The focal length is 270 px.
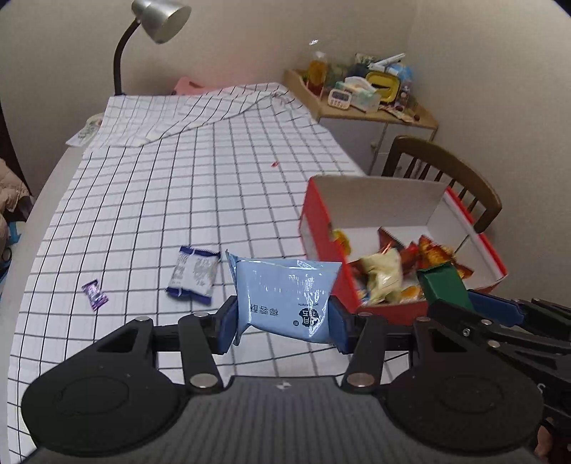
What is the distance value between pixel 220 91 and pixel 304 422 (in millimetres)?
982

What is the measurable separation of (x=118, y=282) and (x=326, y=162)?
515 millimetres

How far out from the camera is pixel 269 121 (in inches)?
29.58

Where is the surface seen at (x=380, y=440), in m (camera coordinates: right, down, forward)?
(0.020, 0.040, 0.039)

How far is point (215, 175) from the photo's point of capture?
0.536 meters

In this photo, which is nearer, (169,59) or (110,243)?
(110,243)

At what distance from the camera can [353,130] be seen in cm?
86.8

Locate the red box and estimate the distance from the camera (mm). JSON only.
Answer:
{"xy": [323, 228], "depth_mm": 336}

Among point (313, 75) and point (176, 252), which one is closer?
point (176, 252)

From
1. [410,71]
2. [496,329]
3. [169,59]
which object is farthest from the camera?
[410,71]

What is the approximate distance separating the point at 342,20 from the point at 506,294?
1.292 metres

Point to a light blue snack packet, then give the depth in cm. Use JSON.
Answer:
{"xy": [285, 293], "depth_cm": 14.1}

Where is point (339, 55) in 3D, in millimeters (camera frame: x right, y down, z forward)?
(246, -793, 947)

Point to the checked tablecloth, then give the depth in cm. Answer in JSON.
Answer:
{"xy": [178, 200], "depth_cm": 47.1}

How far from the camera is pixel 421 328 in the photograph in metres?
0.085

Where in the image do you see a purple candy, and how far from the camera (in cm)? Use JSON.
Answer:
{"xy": [94, 294], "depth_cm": 30.8}

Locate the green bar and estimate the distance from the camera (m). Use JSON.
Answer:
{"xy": [442, 287], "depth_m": 0.166}

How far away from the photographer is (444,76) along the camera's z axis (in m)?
0.835

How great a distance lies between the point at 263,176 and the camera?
55.2cm

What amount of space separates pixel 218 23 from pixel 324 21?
1.389ft

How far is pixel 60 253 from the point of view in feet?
1.137

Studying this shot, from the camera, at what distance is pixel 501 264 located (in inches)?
12.15
